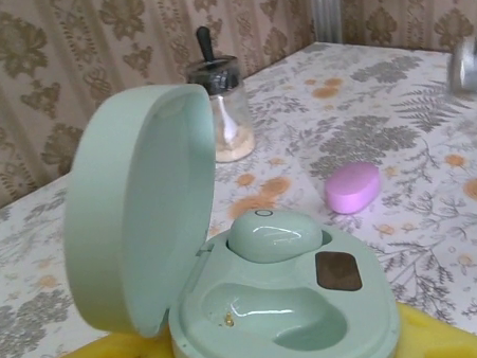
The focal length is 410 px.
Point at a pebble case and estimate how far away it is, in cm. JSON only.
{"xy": [352, 186], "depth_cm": 37.0}
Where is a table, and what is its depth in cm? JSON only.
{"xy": [415, 124], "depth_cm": 50.1}
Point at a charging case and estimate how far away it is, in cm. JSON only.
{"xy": [288, 330], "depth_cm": 6.8}
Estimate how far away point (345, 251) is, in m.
0.088
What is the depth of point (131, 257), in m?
0.059
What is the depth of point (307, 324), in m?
0.069
